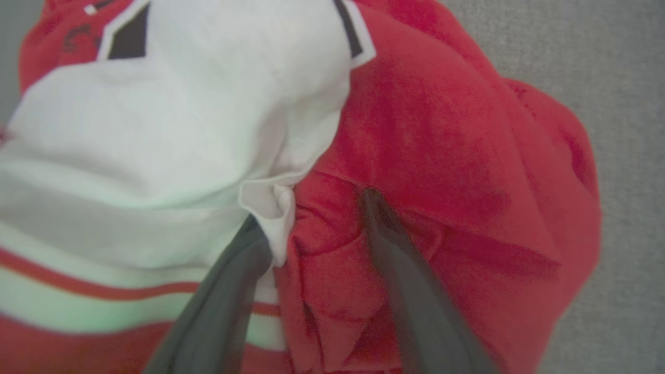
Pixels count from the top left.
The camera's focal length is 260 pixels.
Prompt: What is the depth value of the surface at column 553, row 67?
Options: 3.8 inches | 0.9 inches | 8.0 inches | 1.9 inches
Response: 3.8 inches

Prompt: Depth reading at the surface at column 611, row 51?
Options: 1.2 inches | 6.9 inches | 2.1 inches | 3.8 inches
Response: 3.8 inches

Prompt: Estimate the camera's range to the surface at column 551, row 37.
Options: 15.3 inches | 6.1 inches | 9.7 inches | 3.9 inches
Response: 3.9 inches

Prompt: How much distance separates the camera from the surface at column 520, row 35?
Options: 2.4 inches | 3.9 inches
Response: 3.9 inches

Prompt: For this image, determine the depth of the surface at column 507, row 31.
Options: 6.3 inches | 3.9 inches
Response: 3.9 inches

Prompt: Kindly provide the distance between the surface at column 590, row 302 and the surface at column 551, row 37.
Options: 1.1 inches | 2.1 inches | 0.6 inches | 4.2 inches
Response: 4.2 inches

